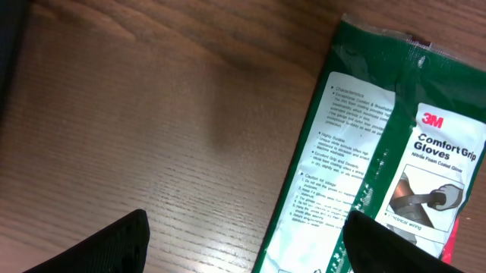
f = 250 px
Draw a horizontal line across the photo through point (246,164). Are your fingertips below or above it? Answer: below
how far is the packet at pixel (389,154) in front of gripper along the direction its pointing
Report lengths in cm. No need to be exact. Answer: 9
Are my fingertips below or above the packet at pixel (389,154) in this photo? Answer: below
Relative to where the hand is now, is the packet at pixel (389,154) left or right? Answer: right
